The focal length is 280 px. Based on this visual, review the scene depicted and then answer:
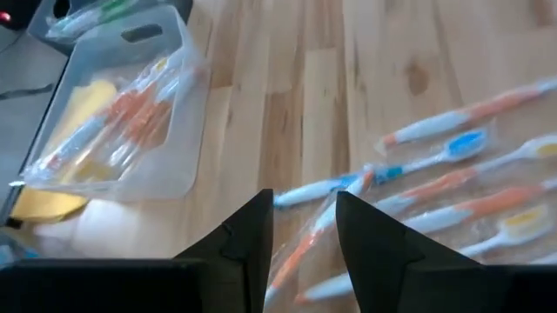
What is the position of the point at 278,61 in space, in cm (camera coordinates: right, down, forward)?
(-0.2, -11.3, 32.4)

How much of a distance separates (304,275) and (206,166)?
14.9cm

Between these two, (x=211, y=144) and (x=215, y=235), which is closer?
(x=215, y=235)

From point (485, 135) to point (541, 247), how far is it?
3.35 inches

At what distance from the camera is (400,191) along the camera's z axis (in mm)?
226

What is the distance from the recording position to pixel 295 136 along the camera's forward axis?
27.8 cm

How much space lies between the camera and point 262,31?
0.352m

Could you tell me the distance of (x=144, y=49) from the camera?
0.349 meters

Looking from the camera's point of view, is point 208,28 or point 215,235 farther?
point 208,28

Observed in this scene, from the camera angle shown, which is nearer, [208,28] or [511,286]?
[511,286]

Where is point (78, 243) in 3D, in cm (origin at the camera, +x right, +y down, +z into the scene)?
(-22.7, 9.4, 31.3)

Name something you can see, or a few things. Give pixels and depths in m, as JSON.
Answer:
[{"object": "orange toothbrush", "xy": [296, 252], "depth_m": 0.234}]

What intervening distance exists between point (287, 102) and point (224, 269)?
0.264 meters

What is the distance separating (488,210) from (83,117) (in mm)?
479

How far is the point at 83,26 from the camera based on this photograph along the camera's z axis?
0.387m

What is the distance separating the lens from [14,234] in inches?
12.64

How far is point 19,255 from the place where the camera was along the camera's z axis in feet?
0.997

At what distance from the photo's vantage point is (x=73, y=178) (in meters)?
0.270
